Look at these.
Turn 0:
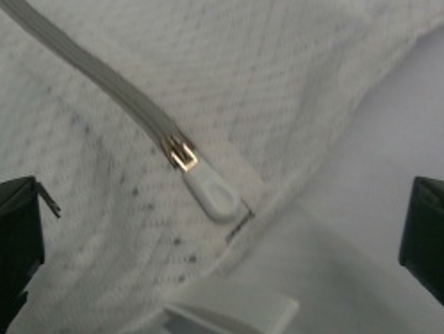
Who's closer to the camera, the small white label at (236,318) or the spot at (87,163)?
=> Checking the small white label at (236,318) against the spot at (87,163), the one with less depth is the small white label at (236,318).
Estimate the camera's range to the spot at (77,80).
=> The depth of the spot at (77,80) is 14.1 cm.
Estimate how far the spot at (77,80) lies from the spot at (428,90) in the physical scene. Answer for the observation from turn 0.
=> The vector from the spot at (428,90) to the spot at (77,80) has a length of 13.2 cm.
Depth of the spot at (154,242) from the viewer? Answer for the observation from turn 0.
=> Along the camera's viewing axis, the spot at (154,242) is 10.8 cm out.
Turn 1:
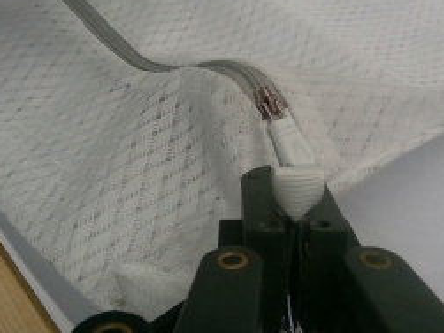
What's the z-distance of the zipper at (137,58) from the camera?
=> In camera coordinates, the zipper at (137,58) has a depth of 19.7 cm.
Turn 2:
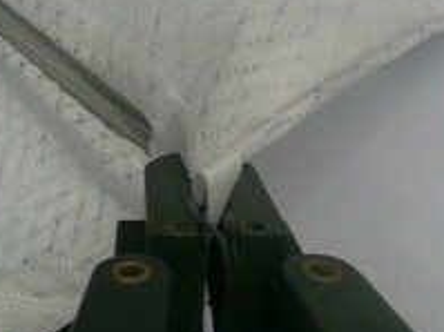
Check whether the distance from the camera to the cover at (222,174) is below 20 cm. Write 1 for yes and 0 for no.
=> 1
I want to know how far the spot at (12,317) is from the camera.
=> In camera coordinates, the spot at (12,317) has a depth of 10.5 cm.
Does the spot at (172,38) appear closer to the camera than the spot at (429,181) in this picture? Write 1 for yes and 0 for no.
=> 1
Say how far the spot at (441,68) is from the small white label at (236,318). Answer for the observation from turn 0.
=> The actual distance between the spot at (441,68) and the small white label at (236,318) is close to 12.4 cm.
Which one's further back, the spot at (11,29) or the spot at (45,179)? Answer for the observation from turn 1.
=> Given the spot at (11,29) and the spot at (45,179), the farther one from the lens is the spot at (11,29).
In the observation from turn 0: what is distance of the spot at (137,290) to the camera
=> The distance from the camera to the spot at (137,290) is 10.4 cm.
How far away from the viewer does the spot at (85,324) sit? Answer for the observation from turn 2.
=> The camera sees the spot at (85,324) at a depth of 5.8 cm.
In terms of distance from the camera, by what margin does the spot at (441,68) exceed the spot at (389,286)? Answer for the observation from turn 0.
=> Along the optical axis, the spot at (441,68) lies beyond the spot at (389,286) by 3.0 cm.
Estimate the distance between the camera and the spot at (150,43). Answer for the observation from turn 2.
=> The distance between the camera and the spot at (150,43) comes out to 12.7 cm.
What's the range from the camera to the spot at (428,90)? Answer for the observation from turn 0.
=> The spot at (428,90) sits 15.2 cm from the camera.
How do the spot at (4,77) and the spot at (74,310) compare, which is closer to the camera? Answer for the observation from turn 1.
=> Of the spot at (4,77) and the spot at (74,310), nearest the camera position is the spot at (74,310).
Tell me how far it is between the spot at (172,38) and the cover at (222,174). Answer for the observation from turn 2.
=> The segment joining the spot at (172,38) and the cover at (222,174) has a length of 5.0 cm.
